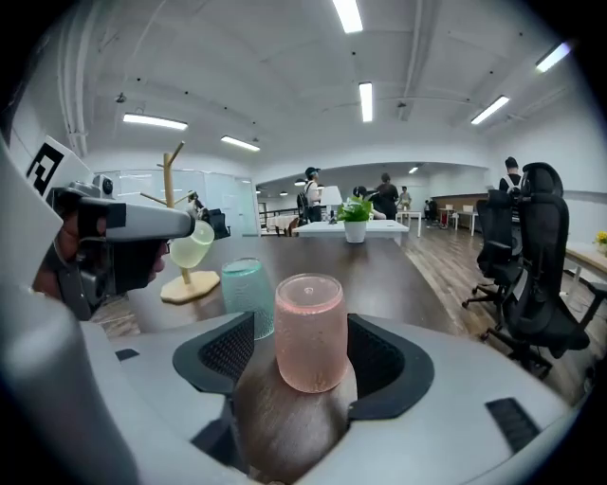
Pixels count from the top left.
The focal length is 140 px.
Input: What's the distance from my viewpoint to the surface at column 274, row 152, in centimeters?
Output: Depth: 451.4 cm.
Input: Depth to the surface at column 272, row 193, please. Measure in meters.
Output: I'd say 5.818 m.
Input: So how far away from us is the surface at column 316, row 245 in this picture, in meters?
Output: It's roughly 0.636 m from the lens.
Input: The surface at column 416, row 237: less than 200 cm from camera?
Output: No.
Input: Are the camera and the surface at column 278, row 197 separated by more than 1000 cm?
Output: No.
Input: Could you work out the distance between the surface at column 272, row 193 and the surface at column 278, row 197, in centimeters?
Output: About 29.9 cm, straight-line.
